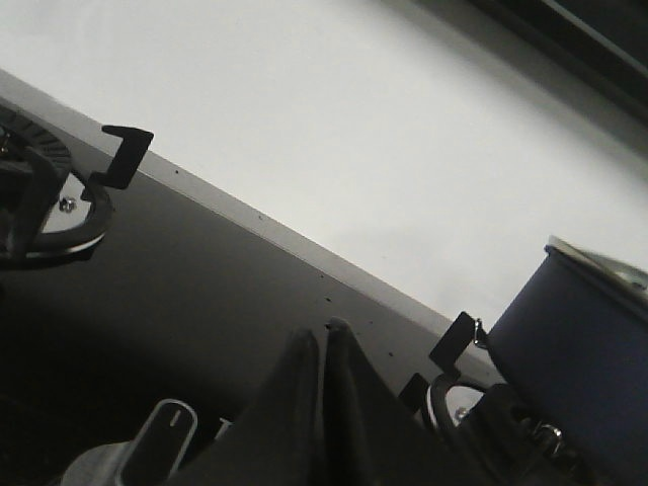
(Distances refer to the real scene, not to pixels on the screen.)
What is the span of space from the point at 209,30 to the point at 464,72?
0.885 feet

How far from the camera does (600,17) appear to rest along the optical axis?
1.544ft

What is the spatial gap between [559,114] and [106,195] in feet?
1.533

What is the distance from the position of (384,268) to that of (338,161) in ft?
0.467

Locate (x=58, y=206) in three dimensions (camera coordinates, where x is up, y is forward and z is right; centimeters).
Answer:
(1.1, 31.6, -16.7)

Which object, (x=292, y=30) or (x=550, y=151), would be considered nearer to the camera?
(x=292, y=30)

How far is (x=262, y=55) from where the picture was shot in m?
0.522

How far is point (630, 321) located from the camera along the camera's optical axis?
0.273 metres

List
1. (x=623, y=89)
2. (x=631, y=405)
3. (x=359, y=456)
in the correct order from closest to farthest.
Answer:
(x=359, y=456) → (x=631, y=405) → (x=623, y=89)

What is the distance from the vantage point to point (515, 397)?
1.158 ft

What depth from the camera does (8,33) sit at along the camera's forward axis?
0.510 m

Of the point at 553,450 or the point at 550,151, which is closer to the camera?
the point at 553,450

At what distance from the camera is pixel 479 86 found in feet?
1.769

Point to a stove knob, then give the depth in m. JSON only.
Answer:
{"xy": [158, 434], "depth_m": 0.121}

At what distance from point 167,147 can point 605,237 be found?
0.519 metres

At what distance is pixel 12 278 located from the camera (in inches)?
9.82

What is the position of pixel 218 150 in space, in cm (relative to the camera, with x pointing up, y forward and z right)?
(8.0, 55.1, -11.7)

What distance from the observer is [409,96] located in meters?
0.540
